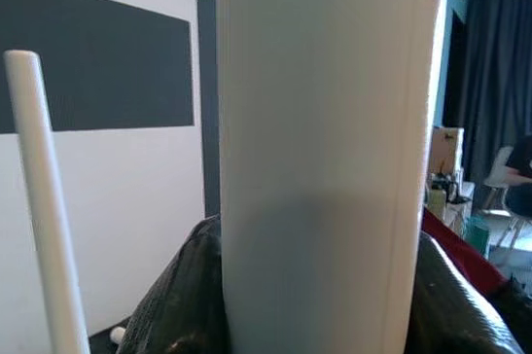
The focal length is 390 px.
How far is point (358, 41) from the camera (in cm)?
5.3
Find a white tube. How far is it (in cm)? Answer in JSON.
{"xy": [325, 51], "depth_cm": 5.3}
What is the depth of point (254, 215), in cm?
5.8
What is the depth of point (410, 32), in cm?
5.5
